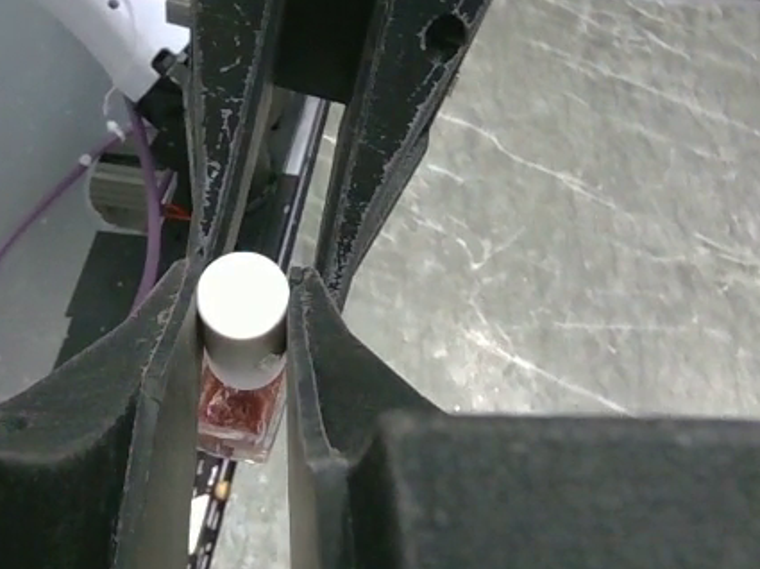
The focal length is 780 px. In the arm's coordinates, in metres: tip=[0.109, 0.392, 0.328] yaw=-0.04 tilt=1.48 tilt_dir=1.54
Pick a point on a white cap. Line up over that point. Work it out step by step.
White cap: at (244, 283)
Spot straight below the gripper: (332, 565)
Error right in the image: about 0.002 m
Error up in the image: about -0.009 m (measured in the arm's xy plane; from this camera angle, the point appears above the landing spot)
Image right, in the arm's axes = (cos(yaw), sin(yaw)) = (cos(-0.04), sin(-0.04)) = (0.999, -0.040)
Image up, in the arm's axes = (-sin(yaw), cos(yaw)) = (0.040, 0.999)
Move = error right * image right + error up * image up = 0.002 * (0.999, -0.040) + (-0.009) * (0.040, 0.999) = (0.002, -0.009) m
Target = tip + move = (0.109, 0.392) + (0.002, -0.009) = (0.111, 0.383) m
Distance to move = sqrt(0.002^2 + (-0.009)^2) = 0.009 m
Already lined up (within 0.02 m)? 0.009 < 0.02, so yes
